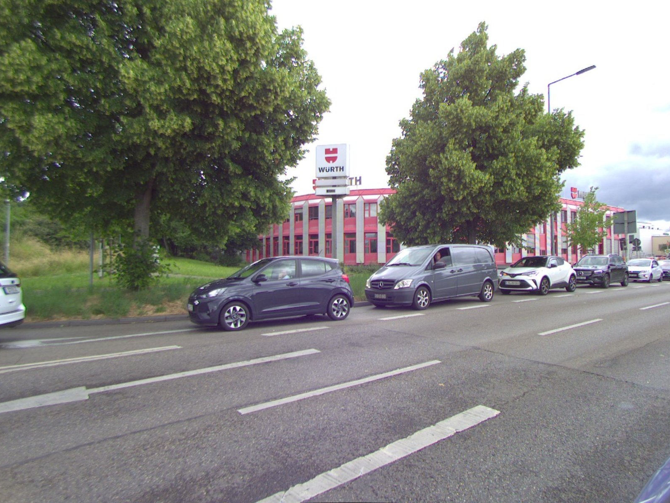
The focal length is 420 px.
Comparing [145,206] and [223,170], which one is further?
[145,206]

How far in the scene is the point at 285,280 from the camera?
8933mm

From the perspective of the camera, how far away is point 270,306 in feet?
28.8

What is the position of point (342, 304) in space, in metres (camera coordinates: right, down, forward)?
(0.19, 1.17, 9.65)

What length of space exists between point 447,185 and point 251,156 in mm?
8454

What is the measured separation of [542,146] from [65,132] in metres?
15.8

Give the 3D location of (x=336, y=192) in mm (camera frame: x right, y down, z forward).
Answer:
(134, -3674, 26869)

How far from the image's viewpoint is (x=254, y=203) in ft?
39.9

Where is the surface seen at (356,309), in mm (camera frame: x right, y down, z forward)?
(612, 1592, 11905)

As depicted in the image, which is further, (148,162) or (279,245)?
(279,245)

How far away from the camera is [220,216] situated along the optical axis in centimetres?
1253

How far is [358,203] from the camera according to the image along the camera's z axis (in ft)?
132

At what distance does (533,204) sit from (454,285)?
11.3m

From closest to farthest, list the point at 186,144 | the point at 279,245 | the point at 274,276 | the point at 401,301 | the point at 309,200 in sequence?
the point at 186,144
the point at 274,276
the point at 401,301
the point at 309,200
the point at 279,245

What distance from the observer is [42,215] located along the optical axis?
1194 centimetres

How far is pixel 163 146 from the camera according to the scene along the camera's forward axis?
9226 mm

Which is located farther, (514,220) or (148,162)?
(514,220)

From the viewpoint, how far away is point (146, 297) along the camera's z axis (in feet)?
37.8

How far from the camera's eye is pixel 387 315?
9943mm

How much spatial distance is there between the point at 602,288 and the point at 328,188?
16.2 m

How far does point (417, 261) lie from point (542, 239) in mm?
35890

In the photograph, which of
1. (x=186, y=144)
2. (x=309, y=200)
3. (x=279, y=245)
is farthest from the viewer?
(x=279, y=245)

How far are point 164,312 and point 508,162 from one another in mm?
13933
